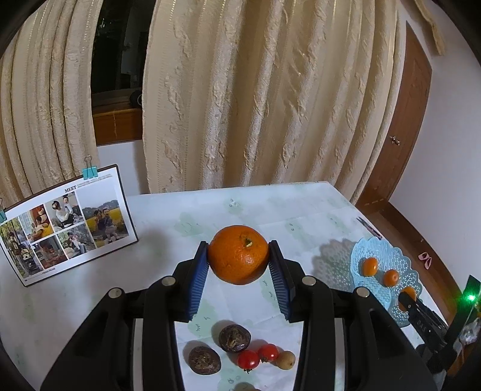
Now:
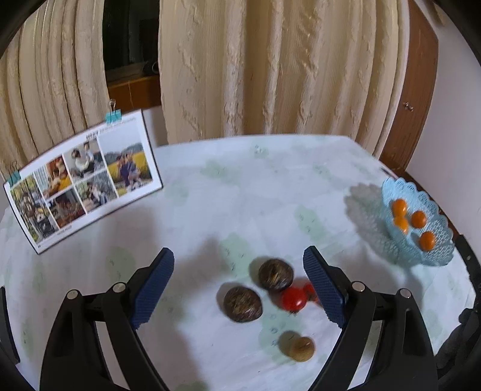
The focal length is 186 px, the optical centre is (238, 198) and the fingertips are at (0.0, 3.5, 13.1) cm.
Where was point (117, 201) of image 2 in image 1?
[95, 251]
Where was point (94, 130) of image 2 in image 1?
[72, 184]
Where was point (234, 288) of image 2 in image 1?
[197, 347]
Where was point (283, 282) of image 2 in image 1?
[240, 346]
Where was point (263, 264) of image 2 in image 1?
[223, 329]
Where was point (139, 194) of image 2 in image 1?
[115, 246]
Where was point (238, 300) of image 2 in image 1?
[199, 359]
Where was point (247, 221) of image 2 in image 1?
[214, 286]
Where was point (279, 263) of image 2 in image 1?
[238, 330]
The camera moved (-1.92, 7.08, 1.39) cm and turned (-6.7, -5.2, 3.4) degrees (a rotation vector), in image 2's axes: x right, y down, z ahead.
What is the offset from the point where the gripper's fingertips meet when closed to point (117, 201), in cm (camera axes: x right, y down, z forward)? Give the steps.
In image 1: (95, 251)
Lens distortion: too large to triangulate
Estimated depth: about 25.8 cm
Right of the camera: about -20.1 cm
Down from the camera: about 0.6 cm
Offset = (right, down, depth) - fingertips = (-20.1, 0.6, 25.8) - (0.0, 3.5, 13.1) = (-20.1, -2.9, 12.7) cm
Between the fingers? no
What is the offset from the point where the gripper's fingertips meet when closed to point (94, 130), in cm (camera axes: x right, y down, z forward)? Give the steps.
In image 1: (72, 184)
Lens distortion: too large to triangulate
Estimated depth: about 20.0 cm
Right of the camera: about -21.5 cm
Down from the camera: about -10.1 cm
Offset = (right, down, depth) - fingertips = (-21.5, -10.1, 20.0) - (0.0, 3.5, 13.1) = (-21.5, -13.6, 6.9) cm
Between the fingers? no
